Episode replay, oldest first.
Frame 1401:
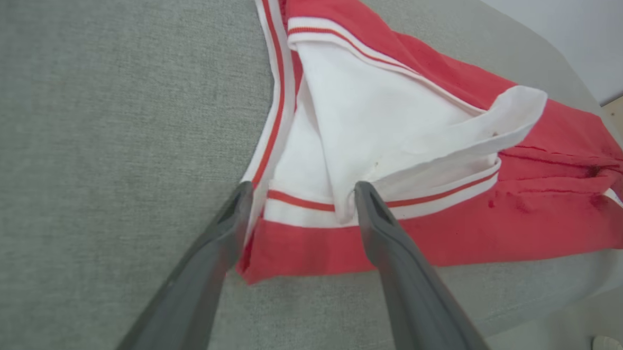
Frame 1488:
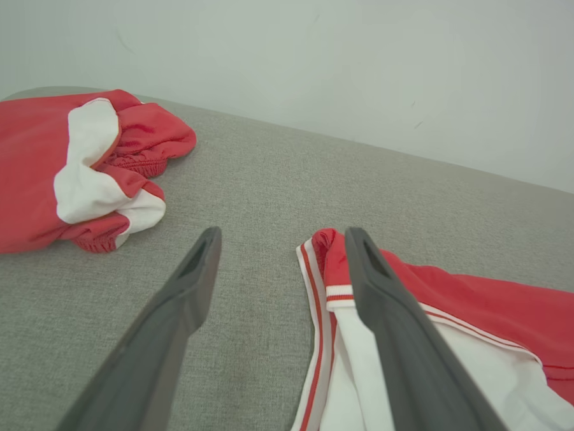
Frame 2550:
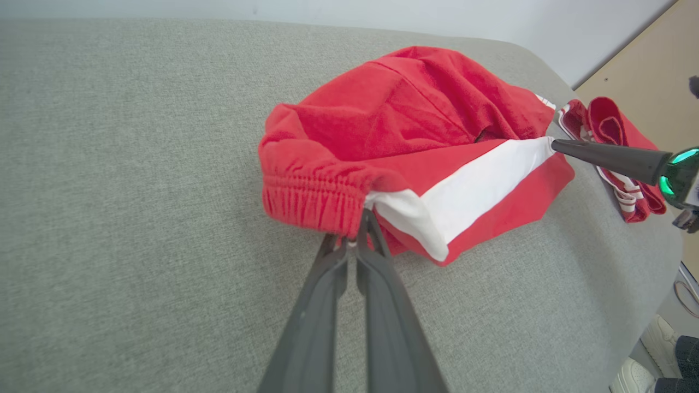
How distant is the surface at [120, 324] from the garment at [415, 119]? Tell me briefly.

Around 19.4 centimeters.

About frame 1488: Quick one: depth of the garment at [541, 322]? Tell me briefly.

Somewhere near 25.1 centimeters.

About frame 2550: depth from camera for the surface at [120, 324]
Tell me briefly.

Approximately 11.4 centimeters.

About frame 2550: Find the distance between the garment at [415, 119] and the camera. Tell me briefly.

Approximately 17.9 centimeters.

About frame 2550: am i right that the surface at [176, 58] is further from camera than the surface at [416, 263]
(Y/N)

Y.

